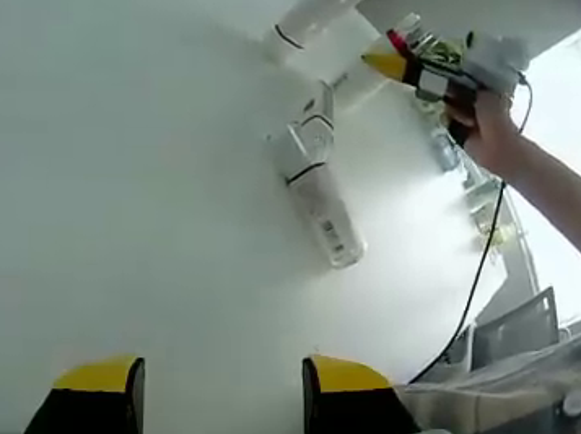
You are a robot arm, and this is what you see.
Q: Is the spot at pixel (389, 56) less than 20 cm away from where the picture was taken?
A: No
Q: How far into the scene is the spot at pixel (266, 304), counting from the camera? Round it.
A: 21 cm
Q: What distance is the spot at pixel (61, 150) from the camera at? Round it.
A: 14 cm
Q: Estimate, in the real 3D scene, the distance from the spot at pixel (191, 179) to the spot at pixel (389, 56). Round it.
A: 27 cm
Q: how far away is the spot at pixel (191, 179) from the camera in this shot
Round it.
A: 20 cm
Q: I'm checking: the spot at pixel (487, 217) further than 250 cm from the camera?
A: No
